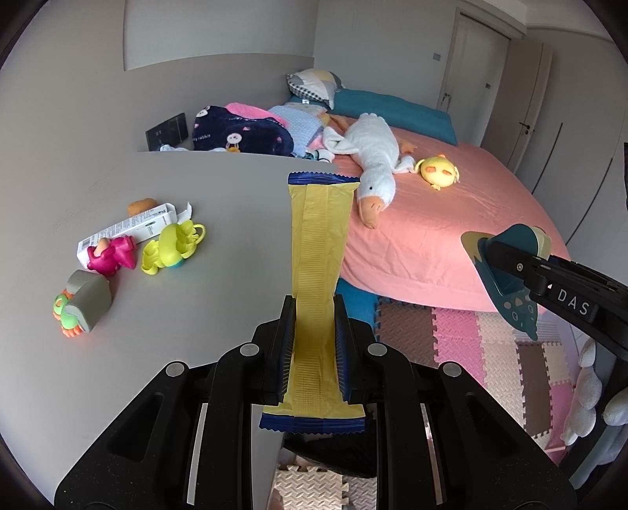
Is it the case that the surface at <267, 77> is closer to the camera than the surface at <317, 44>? yes
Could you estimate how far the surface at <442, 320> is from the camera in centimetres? 103
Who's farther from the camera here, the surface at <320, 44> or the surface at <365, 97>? surface at <320, 44>
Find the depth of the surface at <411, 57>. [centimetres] 194
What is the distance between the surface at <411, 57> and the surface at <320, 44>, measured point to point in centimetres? 104
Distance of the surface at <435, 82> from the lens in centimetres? 209
